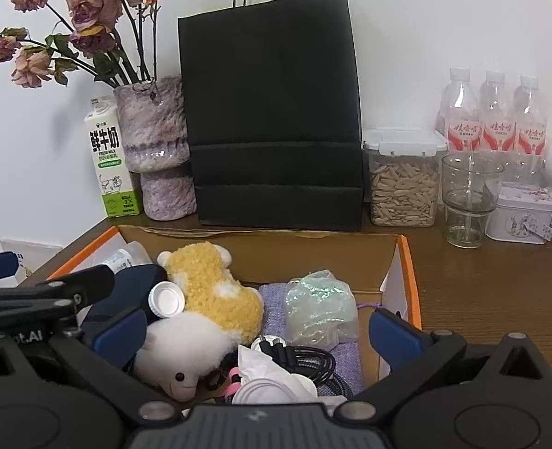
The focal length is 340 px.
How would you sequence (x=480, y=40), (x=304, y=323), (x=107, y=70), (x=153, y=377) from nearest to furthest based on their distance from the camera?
(x=153, y=377)
(x=304, y=323)
(x=480, y=40)
(x=107, y=70)

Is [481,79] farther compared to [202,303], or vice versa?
[481,79]

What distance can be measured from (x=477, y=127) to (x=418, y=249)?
0.688 feet

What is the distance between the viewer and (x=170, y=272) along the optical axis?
0.283 m

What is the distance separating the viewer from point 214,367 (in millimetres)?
238

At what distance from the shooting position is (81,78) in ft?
2.012

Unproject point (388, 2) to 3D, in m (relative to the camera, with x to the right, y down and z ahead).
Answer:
(0.175, -0.338, 0.422)

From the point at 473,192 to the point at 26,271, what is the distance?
1.317 metres

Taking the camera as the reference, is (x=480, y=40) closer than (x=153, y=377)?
No

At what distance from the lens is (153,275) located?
27.4 cm

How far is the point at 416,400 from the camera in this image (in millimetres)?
56

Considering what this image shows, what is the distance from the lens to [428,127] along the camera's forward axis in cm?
49.5

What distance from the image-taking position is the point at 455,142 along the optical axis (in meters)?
0.429

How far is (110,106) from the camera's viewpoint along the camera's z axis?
53.8 centimetres

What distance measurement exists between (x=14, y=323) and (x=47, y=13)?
0.831 metres

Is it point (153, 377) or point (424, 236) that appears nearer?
point (153, 377)

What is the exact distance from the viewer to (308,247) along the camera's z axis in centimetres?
33.4

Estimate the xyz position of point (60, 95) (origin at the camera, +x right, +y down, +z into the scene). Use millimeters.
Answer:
(-504, -307, 647)

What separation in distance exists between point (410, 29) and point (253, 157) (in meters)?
0.317

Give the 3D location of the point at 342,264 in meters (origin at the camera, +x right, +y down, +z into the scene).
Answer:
(0.066, 0.039, 0.333)

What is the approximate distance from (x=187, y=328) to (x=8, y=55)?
1.977ft

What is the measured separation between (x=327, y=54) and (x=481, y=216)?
0.940 ft

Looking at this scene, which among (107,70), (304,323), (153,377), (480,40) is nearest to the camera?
(153,377)
